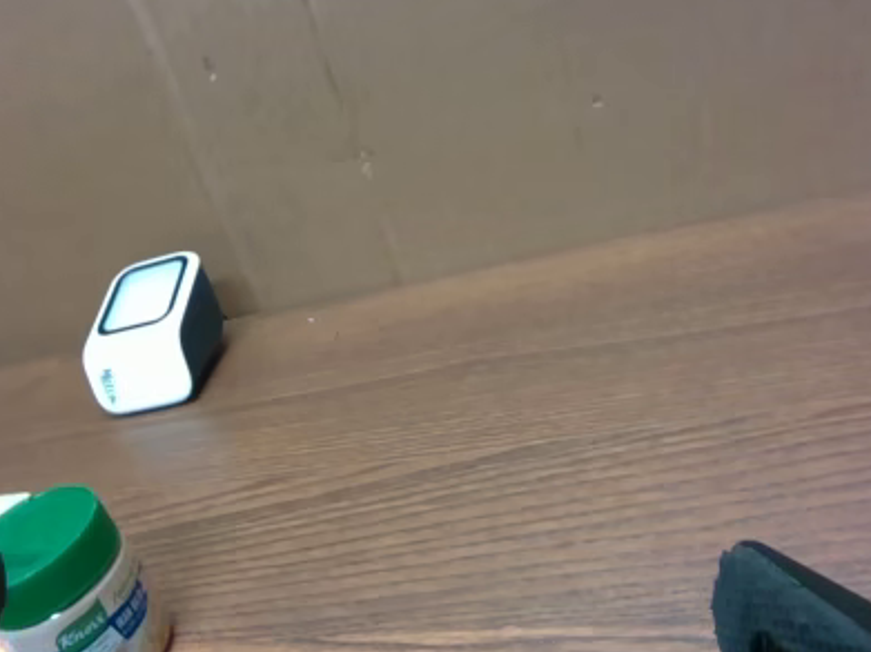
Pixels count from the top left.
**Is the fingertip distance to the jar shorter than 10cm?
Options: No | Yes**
No

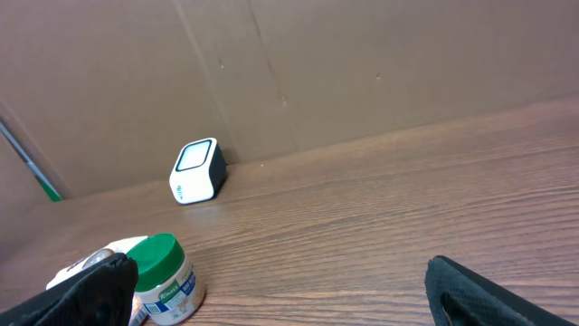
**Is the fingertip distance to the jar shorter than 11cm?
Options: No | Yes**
No

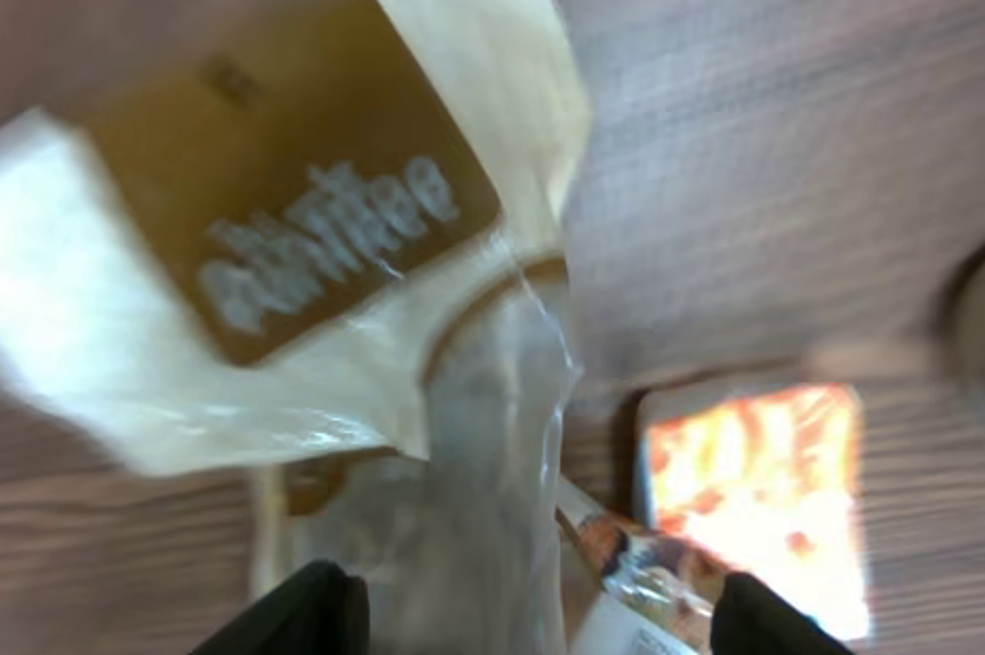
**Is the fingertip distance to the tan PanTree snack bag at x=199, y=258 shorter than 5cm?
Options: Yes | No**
No

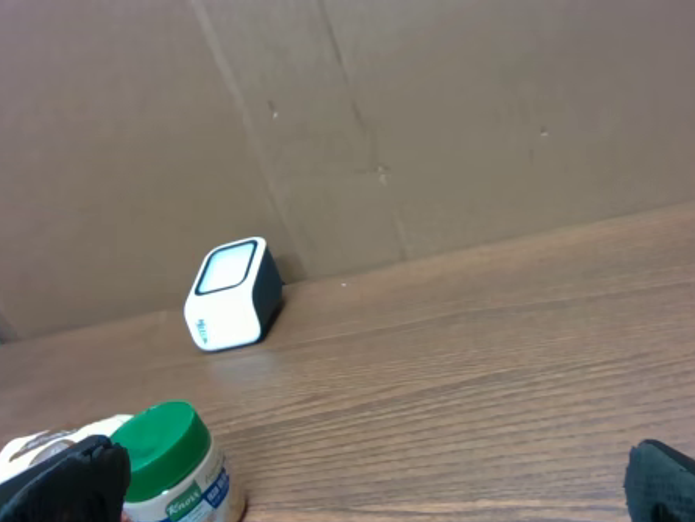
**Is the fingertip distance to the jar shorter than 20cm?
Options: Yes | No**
No

